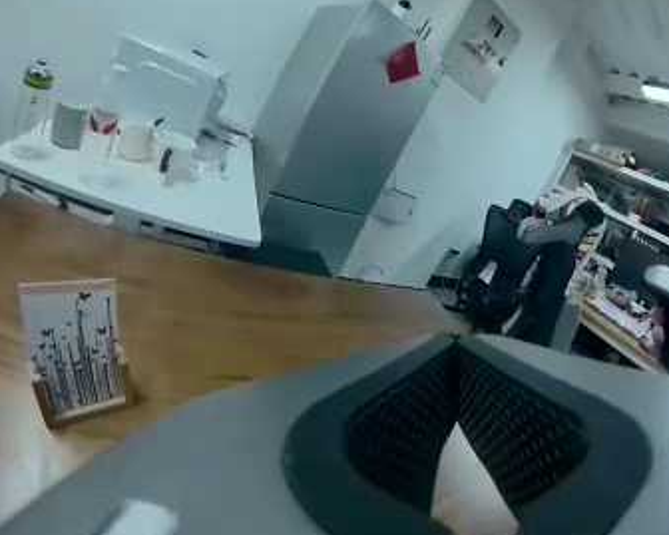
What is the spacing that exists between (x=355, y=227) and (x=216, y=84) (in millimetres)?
928

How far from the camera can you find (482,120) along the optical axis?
174.3cm

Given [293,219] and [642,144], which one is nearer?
[293,219]

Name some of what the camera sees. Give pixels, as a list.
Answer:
- card stand (72,349)

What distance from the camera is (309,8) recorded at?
4.186ft

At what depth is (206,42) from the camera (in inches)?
51.20

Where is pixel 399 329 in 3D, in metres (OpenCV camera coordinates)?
(0.141, 0.144, 0.695)

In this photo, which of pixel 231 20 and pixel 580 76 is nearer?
pixel 231 20

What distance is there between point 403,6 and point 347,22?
12.67 inches

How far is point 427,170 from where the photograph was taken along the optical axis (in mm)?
1855

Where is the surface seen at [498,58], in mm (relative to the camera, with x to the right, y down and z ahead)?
(1021, -1399, 1476)

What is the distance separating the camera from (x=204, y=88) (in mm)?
784

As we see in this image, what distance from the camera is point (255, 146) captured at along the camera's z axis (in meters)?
1.503

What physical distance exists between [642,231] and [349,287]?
9.224 feet

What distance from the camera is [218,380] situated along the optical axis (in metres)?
0.437

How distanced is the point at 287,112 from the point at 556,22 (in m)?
2.195

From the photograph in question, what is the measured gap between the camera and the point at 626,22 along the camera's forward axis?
45.55 inches

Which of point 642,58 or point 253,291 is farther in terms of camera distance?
point 642,58
